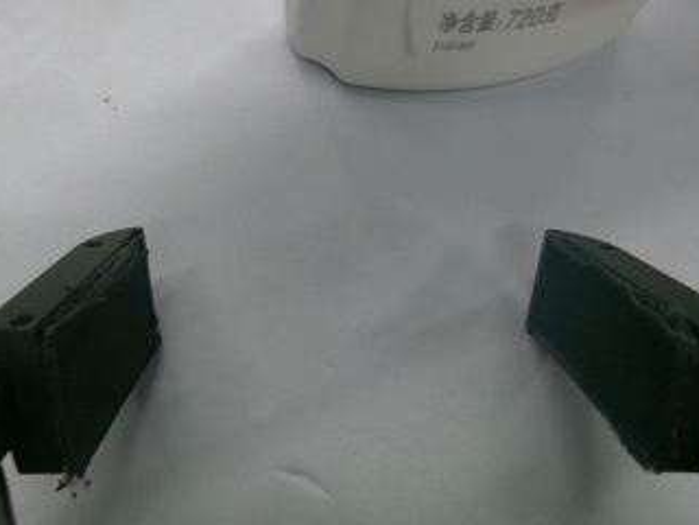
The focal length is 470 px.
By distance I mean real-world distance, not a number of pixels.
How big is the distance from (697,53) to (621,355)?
0.395ft

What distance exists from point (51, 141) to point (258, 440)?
0.090m

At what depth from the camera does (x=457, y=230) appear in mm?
112

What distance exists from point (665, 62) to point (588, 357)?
0.359 ft

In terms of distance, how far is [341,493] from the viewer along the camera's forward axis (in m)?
0.086

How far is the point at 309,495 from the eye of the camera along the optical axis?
8.5cm

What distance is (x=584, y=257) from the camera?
80 millimetres

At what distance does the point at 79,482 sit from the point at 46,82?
4.04 inches

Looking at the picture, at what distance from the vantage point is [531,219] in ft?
0.379

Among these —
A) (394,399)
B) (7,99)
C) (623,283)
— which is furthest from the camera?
(7,99)

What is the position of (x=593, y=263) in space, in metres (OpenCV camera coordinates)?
(0.038, 0.000, 0.078)

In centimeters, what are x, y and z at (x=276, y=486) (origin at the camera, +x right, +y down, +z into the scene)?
(-1.3, 4.1, 8.5)

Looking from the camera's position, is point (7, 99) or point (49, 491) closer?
point (49, 491)

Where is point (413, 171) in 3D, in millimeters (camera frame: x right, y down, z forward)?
(16, -22, 118)

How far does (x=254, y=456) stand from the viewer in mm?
87

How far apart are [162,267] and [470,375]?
69mm

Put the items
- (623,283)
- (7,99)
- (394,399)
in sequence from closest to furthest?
(623,283) < (394,399) < (7,99)

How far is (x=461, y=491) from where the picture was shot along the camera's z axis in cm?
8.8

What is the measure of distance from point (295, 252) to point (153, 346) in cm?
3.6

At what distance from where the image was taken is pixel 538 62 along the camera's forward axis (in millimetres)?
129

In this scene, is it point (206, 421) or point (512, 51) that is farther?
point (512, 51)

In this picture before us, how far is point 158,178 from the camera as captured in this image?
0.363ft
